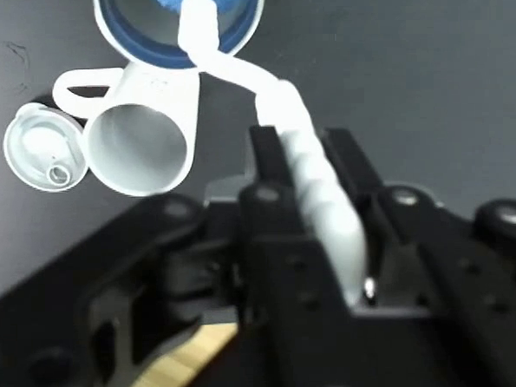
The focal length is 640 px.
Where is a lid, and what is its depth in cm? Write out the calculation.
Position in the image: (47, 162)
Opposite edges: (8, 125), (85, 173)
Size in pixels = √((85 - 8)² + (173 - 125)²) = 91 px
True size ≈ 9.0 cm
Distance = focal length · true size / size in pixels = 640 · 9.0 / 91 = 63.3 cm
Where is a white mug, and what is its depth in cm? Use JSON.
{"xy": [139, 129], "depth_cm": 53.9}
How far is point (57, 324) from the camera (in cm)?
9.0
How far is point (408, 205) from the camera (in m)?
0.125
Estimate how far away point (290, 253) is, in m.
0.101
